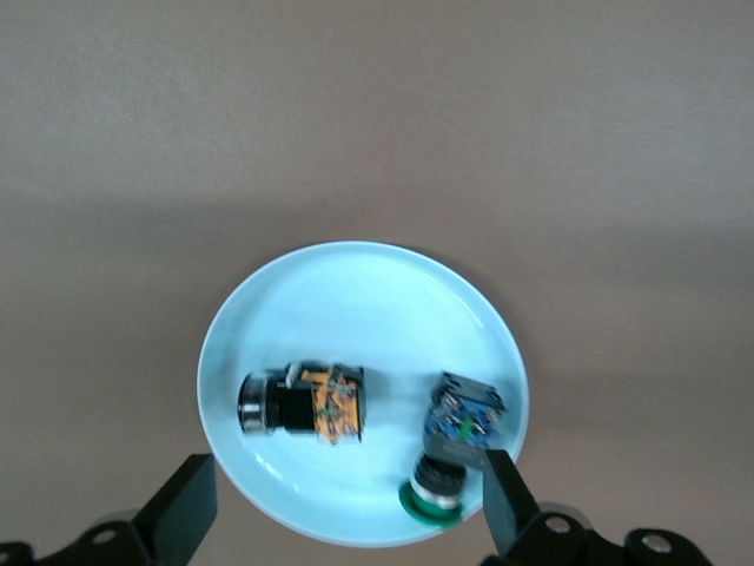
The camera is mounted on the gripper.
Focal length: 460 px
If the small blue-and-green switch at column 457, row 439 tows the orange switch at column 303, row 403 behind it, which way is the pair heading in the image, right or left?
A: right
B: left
A: right
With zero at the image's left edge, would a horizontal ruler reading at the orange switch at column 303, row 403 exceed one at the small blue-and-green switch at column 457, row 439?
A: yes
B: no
B: no
